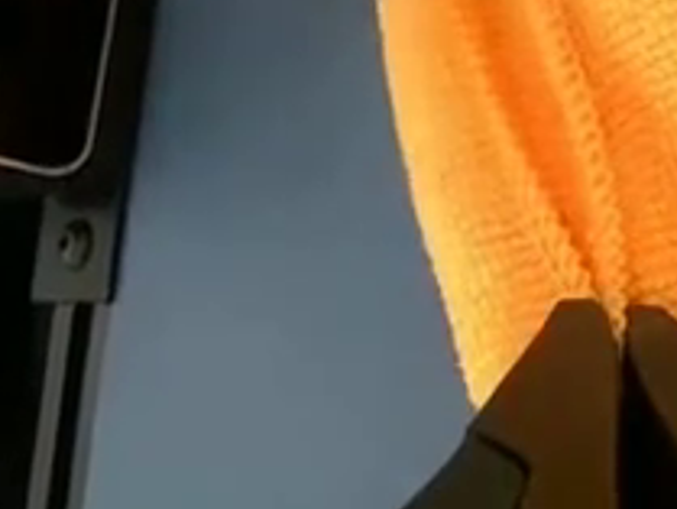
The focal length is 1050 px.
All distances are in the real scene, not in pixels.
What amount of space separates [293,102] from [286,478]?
2.28 inches

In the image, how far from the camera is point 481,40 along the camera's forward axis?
0.14 m

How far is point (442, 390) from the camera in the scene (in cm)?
14.1

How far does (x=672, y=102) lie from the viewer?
0.12 m

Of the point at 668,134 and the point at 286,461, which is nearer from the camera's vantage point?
the point at 668,134

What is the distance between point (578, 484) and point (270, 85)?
0.12 metres

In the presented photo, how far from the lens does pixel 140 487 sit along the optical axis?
0.595ft

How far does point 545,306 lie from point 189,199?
82mm

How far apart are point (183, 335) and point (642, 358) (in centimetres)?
10.6

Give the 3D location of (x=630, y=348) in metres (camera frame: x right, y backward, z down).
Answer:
(0.026, -0.091, 0.008)

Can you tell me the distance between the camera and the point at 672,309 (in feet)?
0.37

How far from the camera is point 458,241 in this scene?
5.12 inches

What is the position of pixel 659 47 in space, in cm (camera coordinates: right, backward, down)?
(3.8, -11.9, -2.4)

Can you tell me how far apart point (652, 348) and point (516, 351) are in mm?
33

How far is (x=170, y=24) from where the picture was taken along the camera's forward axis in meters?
0.20

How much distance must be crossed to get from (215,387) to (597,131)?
3.12 inches

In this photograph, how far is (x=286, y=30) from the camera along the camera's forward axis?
0.17 metres

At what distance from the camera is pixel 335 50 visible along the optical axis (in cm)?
16.5

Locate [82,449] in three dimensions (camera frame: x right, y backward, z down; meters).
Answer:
(-0.043, -0.194, 0.033)
